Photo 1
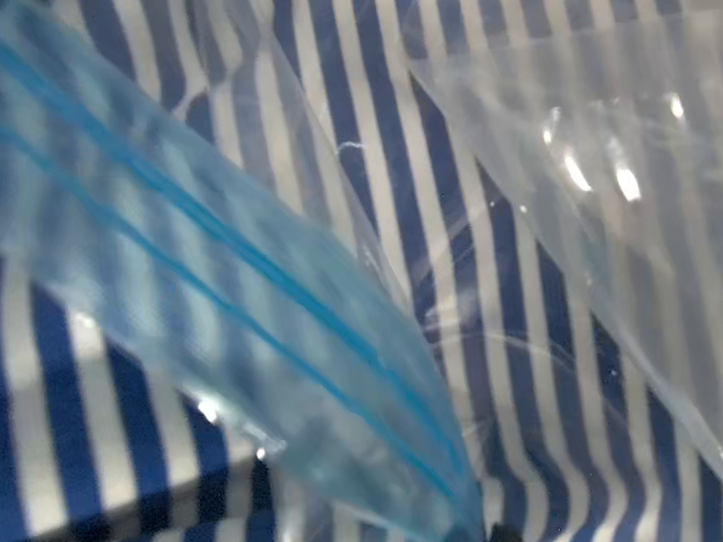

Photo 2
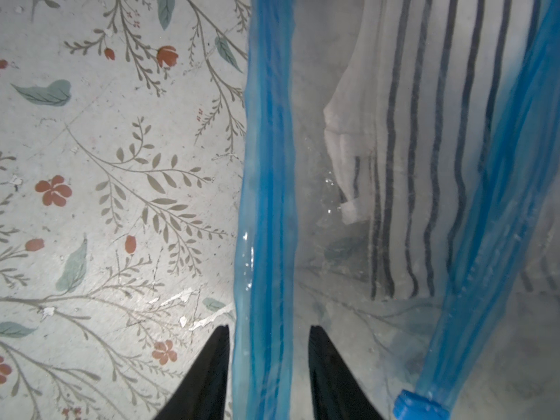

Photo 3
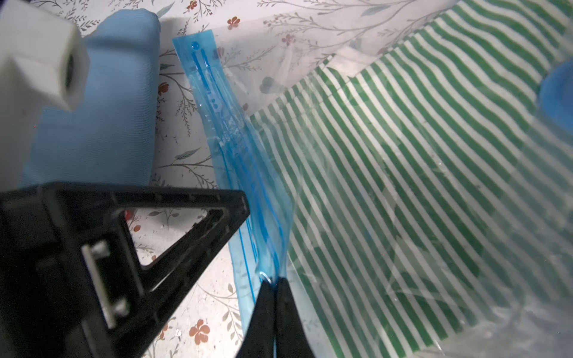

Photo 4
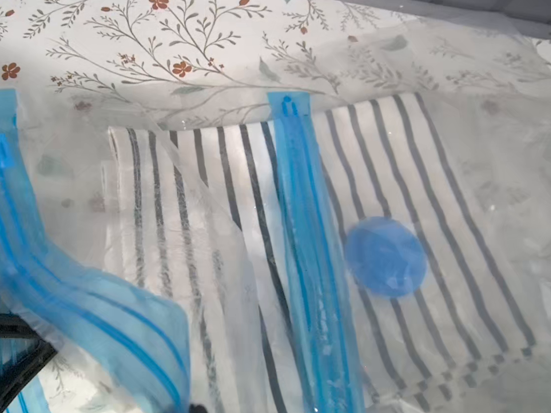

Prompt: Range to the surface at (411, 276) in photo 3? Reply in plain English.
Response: The camera is separated from the surface at (411, 276) in photo 3 by 13.7 cm.

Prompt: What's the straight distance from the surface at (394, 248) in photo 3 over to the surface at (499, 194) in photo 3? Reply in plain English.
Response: A straight line from the surface at (394, 248) in photo 3 to the surface at (499, 194) in photo 3 would be 7.3 cm long.

